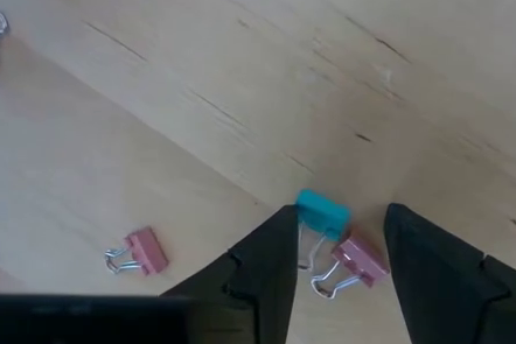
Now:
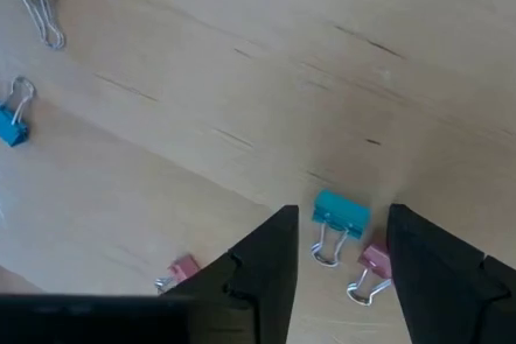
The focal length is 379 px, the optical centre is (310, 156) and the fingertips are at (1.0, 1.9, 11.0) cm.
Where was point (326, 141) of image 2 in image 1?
[318, 131]
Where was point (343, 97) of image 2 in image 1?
[344, 90]
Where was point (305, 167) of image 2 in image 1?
[292, 154]
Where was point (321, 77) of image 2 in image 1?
[324, 66]
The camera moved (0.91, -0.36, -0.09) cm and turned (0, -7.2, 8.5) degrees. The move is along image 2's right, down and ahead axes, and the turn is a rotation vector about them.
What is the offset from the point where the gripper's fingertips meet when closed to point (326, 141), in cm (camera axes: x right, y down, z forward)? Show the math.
In image 1: (318, 131)
Lens distortion: small
Without the rotation = (318, 131) rotated by (0, 7.2, -8.5) degrees = (362, 126)
Disparity in x = 362 - 326 = 36 px
Pixels from centre = 362 - 310 = 52 px
Depth = (focal length * move right - pixels from centre * move ahead) / disparity = (379 * 0.91 - 52 * (-0.09)) / 36 = (344.89 - (-4.68)) / 36 = 349.57 / 36 = 9.7 cm
Right of the camera = (x - centre x) * depth / focal length = (326 - 310) * 9.7 / 379 = 0.4 cm
Down from the camera = (y - centre y) * depth / focal length = (141 - 156) * 9.7 / 379 = -0.4 cm
From the fingertips = (right, down, depth) - fingertips = (0.4, -0.4, 9.7) - (1.0, 1.9, 11.0) = (-0.6, -2.3, -1.3) cm
Would the fingertips close on that exact spot? no
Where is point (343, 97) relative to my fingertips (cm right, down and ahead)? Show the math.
In image 1: (344, 90)
Lens distortion: small
Without the rotation = (344, 90) rotated by (0, 7.2, -8.5) degrees = (382, 81)
Disparity in x = 382 - 343 = 39 px
Pixels from centre = 382 - 310 = 72 px
Depth = (focal length * move right - pixels from centre * move ahead) / disparity = (379 * 0.91 - 72 * (-0.09)) / 39 = (344.89 - (-6.48)) / 39 = 351.37 / 39 = 9.0 cm
Right of the camera = (x - centre x) * depth / focal length = (343 - 310) * 9.0 / 379 = 0.8 cm
Down from the camera = (y - centre y) * depth / focal length = (97 - 156) * 9.0 / 379 = -1.4 cm
From the fingertips = (right, down, depth) - fingertips = (0.8, -1.4, 9.0) - (1.0, 1.9, 11.0) = (-0.2, -3.3, -2.0) cm
Would the fingertips close on that exact spot? no
